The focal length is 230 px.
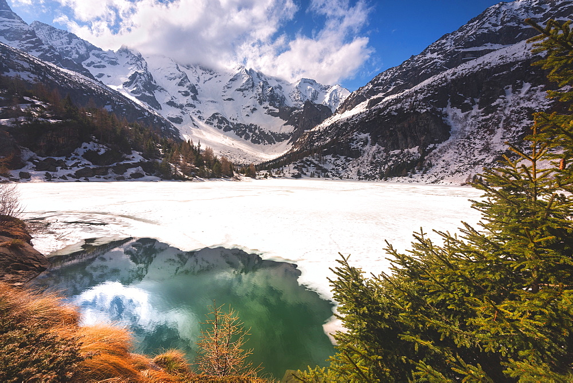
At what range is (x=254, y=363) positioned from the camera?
5574mm

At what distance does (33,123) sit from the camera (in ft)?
171

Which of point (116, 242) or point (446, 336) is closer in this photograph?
point (446, 336)

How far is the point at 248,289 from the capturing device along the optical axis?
834cm

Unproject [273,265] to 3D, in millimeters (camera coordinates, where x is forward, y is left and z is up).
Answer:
(10078, 572, -3281)

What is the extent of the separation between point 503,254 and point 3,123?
81110 mm

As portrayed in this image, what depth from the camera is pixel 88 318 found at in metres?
6.47

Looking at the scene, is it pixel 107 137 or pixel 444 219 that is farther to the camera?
pixel 107 137

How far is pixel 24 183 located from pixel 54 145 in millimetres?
20853

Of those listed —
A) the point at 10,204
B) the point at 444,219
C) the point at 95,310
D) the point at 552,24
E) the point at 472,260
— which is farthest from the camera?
the point at 444,219

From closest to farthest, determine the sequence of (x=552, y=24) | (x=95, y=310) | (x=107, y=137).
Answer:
(x=552, y=24)
(x=95, y=310)
(x=107, y=137)

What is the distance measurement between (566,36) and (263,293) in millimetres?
8738

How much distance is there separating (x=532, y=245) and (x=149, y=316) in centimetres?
879

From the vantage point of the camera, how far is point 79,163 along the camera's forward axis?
5391 centimetres

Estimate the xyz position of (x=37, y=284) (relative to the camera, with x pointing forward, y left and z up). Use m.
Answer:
(7.89, 8.65, -3.24)

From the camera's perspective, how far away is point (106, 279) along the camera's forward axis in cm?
879

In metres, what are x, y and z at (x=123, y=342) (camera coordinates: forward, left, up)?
(4.96, 3.56, -3.29)

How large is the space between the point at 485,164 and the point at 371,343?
90269 millimetres

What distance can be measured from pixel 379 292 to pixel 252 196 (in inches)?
1028

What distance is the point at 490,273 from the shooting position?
294 cm

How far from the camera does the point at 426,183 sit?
73188 millimetres

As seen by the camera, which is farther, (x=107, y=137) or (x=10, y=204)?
(x=107, y=137)

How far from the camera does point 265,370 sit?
17.7ft
